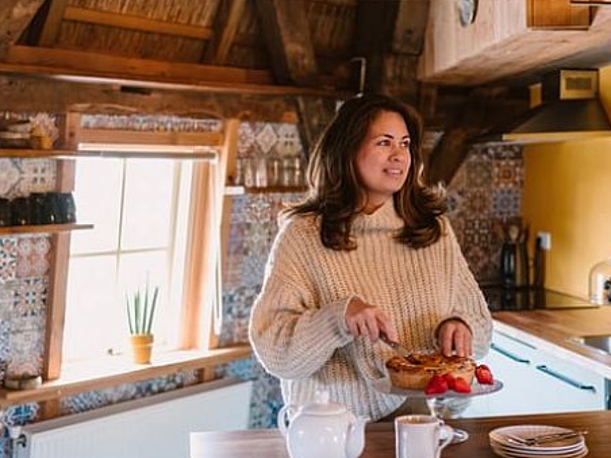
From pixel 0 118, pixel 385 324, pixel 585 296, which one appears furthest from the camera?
pixel 585 296

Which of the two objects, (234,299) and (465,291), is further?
(234,299)

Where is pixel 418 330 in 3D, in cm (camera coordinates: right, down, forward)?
(28, 25, 231)

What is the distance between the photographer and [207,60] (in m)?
4.62

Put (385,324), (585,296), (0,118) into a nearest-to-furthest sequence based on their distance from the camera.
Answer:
(385,324) → (0,118) → (585,296)

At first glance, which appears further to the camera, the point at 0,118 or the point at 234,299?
the point at 234,299

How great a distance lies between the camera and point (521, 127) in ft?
14.6

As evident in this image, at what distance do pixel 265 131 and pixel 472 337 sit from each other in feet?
8.90

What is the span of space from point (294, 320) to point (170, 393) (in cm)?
244

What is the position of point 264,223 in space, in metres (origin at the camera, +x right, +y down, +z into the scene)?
(-0.21, -0.03, 4.88)

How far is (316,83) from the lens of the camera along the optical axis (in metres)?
4.76

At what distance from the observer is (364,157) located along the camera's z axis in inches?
90.7

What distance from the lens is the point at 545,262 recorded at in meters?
5.21

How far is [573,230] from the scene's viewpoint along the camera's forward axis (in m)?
4.87

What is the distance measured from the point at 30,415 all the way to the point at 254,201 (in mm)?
1530

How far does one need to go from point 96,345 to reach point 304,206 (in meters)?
2.41

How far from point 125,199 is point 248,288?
804 millimetres

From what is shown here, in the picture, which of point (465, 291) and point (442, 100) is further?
point (442, 100)

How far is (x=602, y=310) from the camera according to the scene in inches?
171

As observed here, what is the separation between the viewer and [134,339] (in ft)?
14.5

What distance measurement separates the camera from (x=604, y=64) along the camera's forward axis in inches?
175

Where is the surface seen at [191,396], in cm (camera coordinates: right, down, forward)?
(-54, 80, 449)

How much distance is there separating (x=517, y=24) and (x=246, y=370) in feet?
7.68
